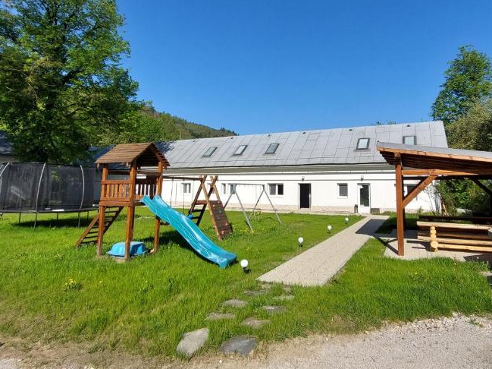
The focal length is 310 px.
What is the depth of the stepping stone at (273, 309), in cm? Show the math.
Edge pixels: (262, 309), (286, 309)
Actual span ≈ 34.1 cm
Span in pixels = 286 − 262 = 24 px
Depth = focal length × actual span / span in pixels = 310 × 34.1 / 24 = 440.5 cm
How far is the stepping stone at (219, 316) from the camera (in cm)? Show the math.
Edge pixels: (207, 316), (235, 316)
Actual span ≈ 37.7 cm
Span in pixels = 235 − 207 = 28 px
Depth = focal length × actual span / span in pixels = 310 × 37.7 / 28 = 417.4 cm
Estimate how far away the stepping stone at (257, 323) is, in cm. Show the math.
Edge pixels: (243, 321), (266, 324)
Actual span ≈ 30.3 cm
Span in pixels = √((266 − 243)² + (324 − 321)²) = 23 px
Depth = focal length × actual span / span in pixels = 310 × 30.3 / 23 = 408.4 cm
